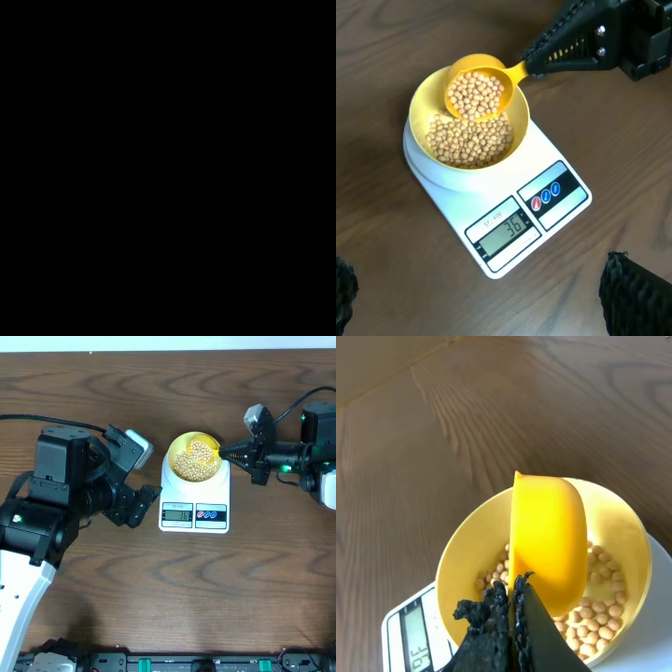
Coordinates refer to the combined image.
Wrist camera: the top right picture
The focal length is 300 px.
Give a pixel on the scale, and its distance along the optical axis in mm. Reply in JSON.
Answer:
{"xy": [570, 200], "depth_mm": 358}

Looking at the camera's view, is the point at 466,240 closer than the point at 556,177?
Yes

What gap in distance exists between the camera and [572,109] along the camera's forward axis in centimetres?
41.5

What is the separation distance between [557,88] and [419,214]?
0.250 m

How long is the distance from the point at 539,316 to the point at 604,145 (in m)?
0.223

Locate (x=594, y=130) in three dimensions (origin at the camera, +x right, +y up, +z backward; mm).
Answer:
(119, 50, -409)

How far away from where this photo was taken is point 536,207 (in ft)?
1.132

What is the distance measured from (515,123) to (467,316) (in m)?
0.209

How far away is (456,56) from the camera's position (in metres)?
0.422

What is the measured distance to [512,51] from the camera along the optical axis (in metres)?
0.437

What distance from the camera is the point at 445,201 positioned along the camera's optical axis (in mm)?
328

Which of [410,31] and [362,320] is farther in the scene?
[410,31]

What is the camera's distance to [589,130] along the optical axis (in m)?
0.407

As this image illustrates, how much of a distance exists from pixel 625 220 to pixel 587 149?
0.097 m

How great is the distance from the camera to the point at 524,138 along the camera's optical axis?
0.977ft

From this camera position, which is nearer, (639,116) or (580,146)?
(580,146)

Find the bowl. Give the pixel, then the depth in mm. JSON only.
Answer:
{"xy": [416, 117], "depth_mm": 301}

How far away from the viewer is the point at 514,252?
32.6 centimetres

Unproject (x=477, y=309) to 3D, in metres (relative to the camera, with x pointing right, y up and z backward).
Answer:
(-0.028, -0.148, -0.316)
